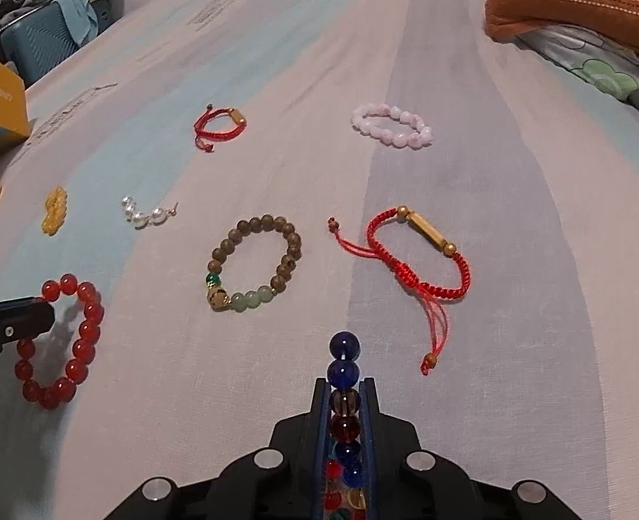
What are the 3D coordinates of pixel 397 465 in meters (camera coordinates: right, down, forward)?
(0.017, 0.045, 0.069)

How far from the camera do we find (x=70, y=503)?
0.405ft

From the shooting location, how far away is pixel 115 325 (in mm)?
189

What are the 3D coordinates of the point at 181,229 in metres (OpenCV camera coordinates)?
(-0.094, -0.022, 0.231)

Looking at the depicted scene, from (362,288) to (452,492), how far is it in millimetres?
140

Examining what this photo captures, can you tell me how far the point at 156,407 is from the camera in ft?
0.517

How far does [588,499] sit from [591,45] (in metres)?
0.777

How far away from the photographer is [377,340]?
0.174 metres

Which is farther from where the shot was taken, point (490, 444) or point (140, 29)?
point (140, 29)

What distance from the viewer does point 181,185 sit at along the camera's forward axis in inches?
10.42

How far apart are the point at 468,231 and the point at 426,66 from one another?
36.2cm

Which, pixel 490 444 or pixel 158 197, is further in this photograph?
pixel 158 197

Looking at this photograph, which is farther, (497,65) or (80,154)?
(497,65)

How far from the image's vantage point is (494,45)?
0.586m

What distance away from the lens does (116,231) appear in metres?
0.238

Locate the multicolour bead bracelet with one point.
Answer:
(343,354)

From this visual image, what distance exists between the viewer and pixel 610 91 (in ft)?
1.600

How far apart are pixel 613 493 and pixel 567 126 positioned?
1.332 ft
